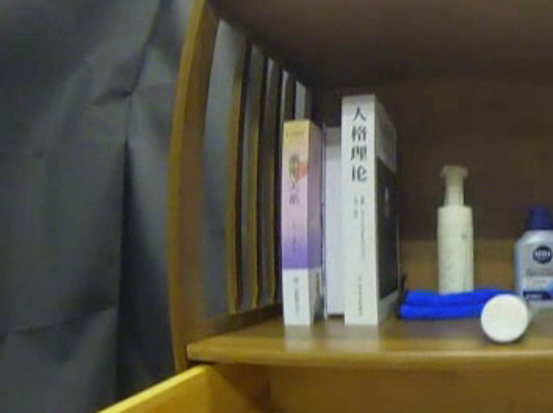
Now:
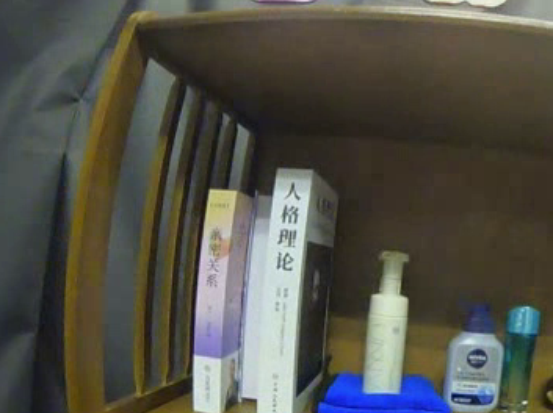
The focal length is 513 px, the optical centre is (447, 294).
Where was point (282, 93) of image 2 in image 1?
[333, 41]
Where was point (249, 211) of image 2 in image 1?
[320, 140]
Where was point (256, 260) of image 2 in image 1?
[330, 183]
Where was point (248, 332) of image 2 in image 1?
[328, 249]
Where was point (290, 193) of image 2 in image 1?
[357, 115]
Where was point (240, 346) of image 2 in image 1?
[323, 262]
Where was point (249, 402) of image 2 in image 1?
[335, 316]
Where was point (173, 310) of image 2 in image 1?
[259, 243]
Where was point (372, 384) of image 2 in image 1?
[447, 287]
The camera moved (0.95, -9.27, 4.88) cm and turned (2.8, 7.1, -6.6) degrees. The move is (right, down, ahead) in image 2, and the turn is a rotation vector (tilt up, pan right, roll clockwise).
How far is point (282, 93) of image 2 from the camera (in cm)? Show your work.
Same point in image 1: (333, 41)
Lens distortion: too large to triangulate
Estimated depth: about 46.9 cm
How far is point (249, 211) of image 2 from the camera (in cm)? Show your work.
Same point in image 1: (320, 140)
Lens distortion: too large to triangulate
Estimated depth: about 46.5 cm
